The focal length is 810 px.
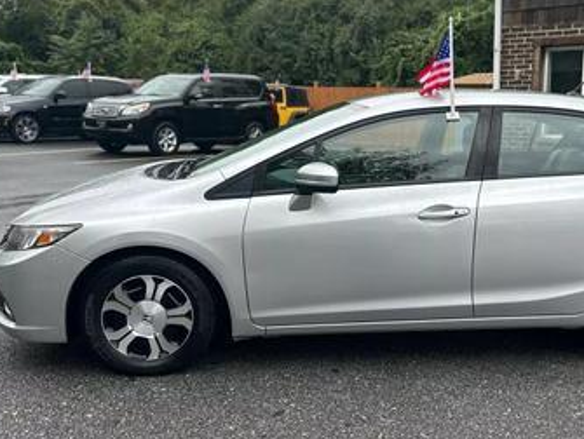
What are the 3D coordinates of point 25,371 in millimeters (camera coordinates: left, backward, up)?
(1344, -4342, -777)

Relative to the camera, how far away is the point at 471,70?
28.2m

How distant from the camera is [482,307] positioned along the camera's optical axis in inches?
160

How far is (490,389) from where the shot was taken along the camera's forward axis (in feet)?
12.7

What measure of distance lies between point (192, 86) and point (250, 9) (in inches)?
901

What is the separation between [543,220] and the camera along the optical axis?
3995 mm

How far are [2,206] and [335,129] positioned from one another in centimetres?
710

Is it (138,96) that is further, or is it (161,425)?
(138,96)

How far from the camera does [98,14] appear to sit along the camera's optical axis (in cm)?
3550

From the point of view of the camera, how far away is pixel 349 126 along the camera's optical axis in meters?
4.19

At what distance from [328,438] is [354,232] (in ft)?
3.39

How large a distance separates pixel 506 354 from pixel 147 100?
41.3 feet

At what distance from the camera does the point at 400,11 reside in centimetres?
3325

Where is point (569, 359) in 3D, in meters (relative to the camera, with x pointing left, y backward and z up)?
(-1.49, -4.24, -0.76)

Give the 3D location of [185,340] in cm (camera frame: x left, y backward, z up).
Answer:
(52, -413, -60)

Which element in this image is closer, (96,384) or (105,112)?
(96,384)

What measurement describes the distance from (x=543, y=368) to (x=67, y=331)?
7.92 ft

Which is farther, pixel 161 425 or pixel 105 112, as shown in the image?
pixel 105 112

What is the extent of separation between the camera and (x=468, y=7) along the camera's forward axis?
28676 mm

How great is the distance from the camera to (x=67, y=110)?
1888 cm

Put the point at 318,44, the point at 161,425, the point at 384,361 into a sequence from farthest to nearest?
the point at 318,44, the point at 384,361, the point at 161,425

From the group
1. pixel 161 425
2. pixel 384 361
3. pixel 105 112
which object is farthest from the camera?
pixel 105 112

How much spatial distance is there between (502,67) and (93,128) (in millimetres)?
8610
